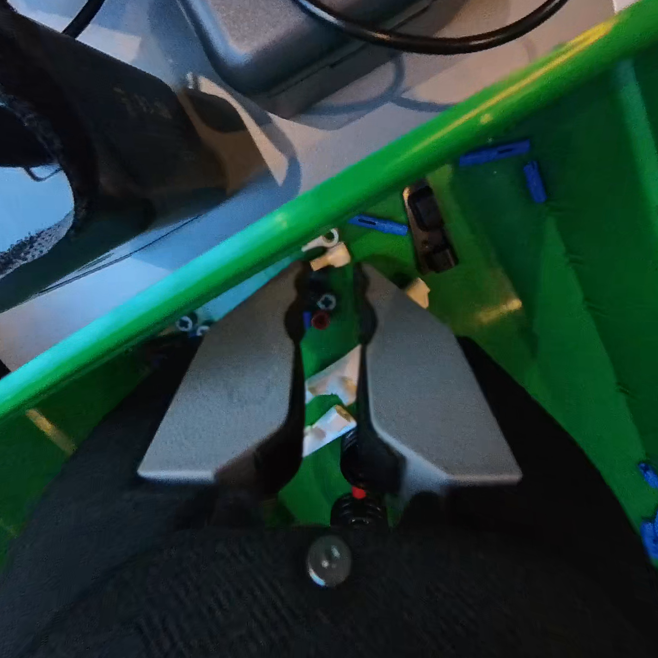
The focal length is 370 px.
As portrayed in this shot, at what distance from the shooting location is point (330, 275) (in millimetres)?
153

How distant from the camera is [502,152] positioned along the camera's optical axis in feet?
0.420

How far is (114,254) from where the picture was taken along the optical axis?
6.10 inches

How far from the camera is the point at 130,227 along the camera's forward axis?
0.082 m

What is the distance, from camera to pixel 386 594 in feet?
0.162

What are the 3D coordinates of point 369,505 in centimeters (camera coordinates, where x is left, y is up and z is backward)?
(-2.0, -8.6, -19.2)

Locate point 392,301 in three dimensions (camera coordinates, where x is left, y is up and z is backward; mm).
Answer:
(-18, 9, -107)

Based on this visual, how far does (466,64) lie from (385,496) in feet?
0.629

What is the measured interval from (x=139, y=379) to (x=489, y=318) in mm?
155

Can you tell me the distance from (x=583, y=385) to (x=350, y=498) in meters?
0.123

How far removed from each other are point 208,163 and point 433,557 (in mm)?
128

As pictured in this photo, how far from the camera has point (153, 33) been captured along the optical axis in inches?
4.78

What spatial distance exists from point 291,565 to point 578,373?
165 millimetres

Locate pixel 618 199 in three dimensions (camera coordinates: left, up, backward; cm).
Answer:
(-8.3, 3.8, -10.3)

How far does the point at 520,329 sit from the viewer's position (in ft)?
0.528

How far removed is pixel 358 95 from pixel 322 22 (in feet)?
0.209

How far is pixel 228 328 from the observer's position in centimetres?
9.8

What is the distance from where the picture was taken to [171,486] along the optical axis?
65mm
